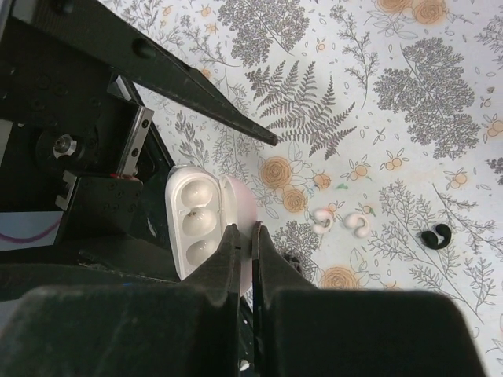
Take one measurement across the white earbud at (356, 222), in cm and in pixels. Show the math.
Physical size: about 2.8 cm
Edge pixels: (349, 215), (368, 233)
Apparent size = sqrt((368 - 349)^2 + (233 - 215)^2) = 26 px
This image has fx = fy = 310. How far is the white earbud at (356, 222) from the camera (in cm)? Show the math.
Depth = focal length * physical size / apparent size = 310 * 2.8 / 26 = 33.4 cm
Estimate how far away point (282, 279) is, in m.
0.082
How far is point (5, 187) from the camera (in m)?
0.149
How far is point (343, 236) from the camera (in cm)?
34.0
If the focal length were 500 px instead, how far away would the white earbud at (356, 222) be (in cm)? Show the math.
Depth = focal length * physical size / apparent size = 500 * 2.8 / 26 = 53.8 cm
